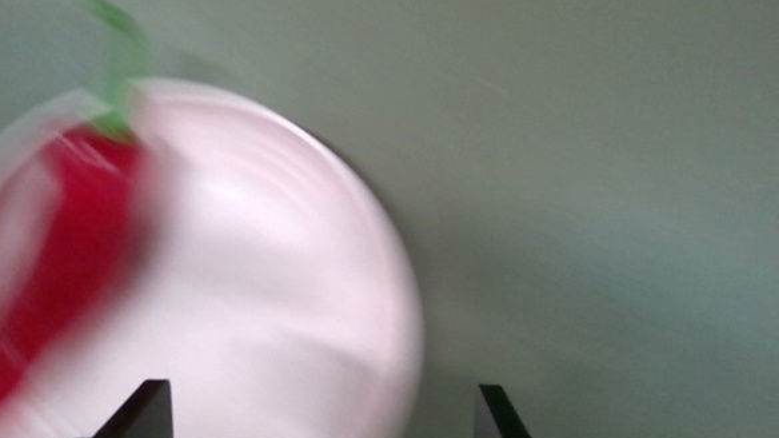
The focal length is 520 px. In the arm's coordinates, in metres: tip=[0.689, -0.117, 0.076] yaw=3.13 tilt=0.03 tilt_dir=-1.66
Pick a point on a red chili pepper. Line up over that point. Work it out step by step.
Red chili pepper: pixel (52, 254)
Spot straight below the gripper: (333, 349)
Error right in the picture: about -0.111 m
Error up in the picture: about 0.047 m
Picture right, in the arm's axes = (cos(yaw), sin(yaw)) = (cos(3.13), sin(3.13)) = (-1.000, 0.012)
Picture up, in the arm's axes = (-sin(yaw), cos(yaw)) = (-0.012, -1.000)
Move = error right * picture right + error up * picture up = -0.111 * (-1.000, 0.012) + 0.047 * (-0.012, -1.000) = (0.110, -0.048) m
New position = tip + move = (0.689, -0.117) + (0.110, -0.048) = (0.799, -0.165) m
Length of the move = sqrt(0.110^2 + (-0.048)^2) = 0.120 m
Lined up to begin with (within 0.02 m)? 0.120 >= 0.02, so no
